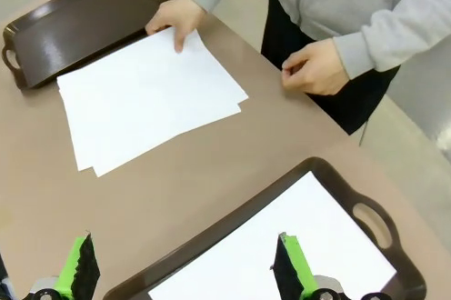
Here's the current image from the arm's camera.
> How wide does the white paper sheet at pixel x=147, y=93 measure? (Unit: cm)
Probably around 30.9 cm.
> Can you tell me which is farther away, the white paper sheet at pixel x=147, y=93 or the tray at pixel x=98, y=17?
It would be the tray.
